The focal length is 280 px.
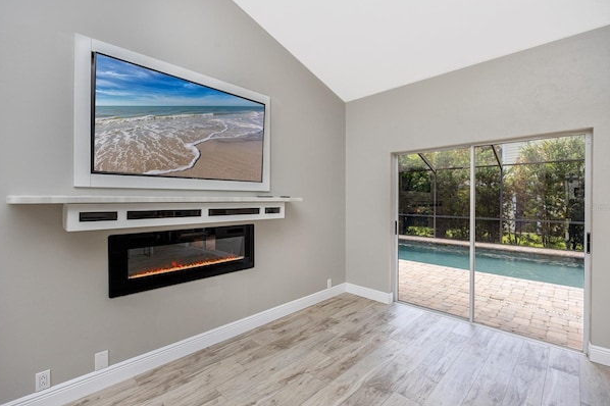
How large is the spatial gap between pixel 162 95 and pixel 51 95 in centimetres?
74

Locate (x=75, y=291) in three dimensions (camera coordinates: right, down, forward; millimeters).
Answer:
(-1638, 631, 1996)

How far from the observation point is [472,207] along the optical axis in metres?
3.35

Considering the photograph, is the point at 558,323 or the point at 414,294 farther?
the point at 414,294

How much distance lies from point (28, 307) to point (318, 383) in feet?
6.86

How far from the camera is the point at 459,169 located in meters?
3.47

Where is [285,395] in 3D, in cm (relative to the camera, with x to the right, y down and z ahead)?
(-15, 142, 208)

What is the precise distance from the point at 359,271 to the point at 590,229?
2517mm

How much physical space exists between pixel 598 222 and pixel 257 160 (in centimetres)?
321

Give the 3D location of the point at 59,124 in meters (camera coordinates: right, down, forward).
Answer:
(-1.69, -0.54, 1.94)

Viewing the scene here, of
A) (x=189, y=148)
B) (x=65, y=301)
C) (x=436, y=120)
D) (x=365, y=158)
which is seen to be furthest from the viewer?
(x=365, y=158)

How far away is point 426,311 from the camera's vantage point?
3624 millimetres

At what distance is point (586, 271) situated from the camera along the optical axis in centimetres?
272

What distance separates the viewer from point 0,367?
5.68ft

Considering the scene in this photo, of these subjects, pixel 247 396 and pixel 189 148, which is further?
pixel 189 148

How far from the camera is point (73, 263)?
78.5 inches

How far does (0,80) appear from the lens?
68.3 inches

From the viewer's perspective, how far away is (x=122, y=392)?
2.07 m

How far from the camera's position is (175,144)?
2.49 m

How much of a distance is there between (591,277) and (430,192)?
167 centimetres

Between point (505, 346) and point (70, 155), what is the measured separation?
4.08m

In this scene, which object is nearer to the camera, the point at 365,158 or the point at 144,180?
the point at 144,180

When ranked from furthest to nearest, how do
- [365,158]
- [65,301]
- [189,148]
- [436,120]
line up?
1. [365,158]
2. [436,120]
3. [189,148]
4. [65,301]
